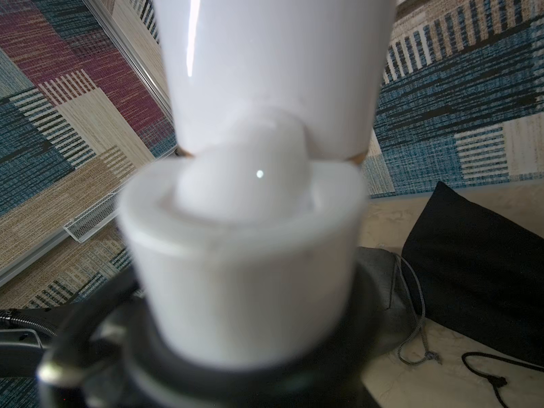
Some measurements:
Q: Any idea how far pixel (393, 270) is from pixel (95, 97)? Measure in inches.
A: ~37.1 inches
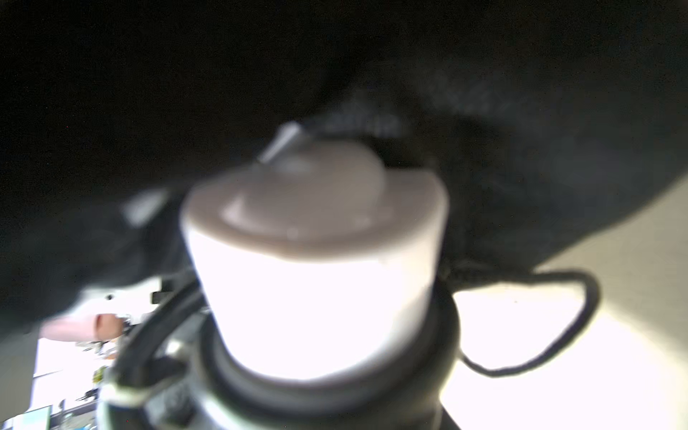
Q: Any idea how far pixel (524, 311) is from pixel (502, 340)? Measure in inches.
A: ~0.9 inches
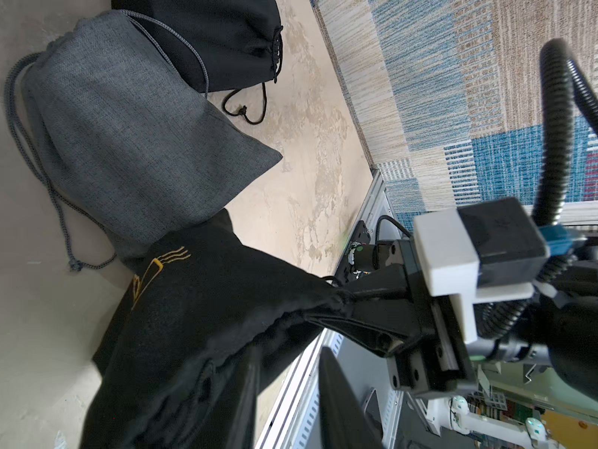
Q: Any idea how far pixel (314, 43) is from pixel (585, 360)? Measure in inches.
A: ~24.1 inches
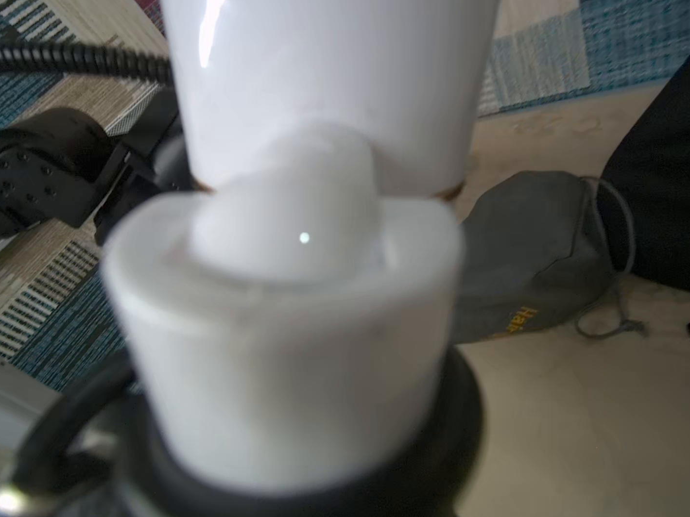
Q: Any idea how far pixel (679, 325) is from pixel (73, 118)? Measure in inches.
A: ~20.3 inches
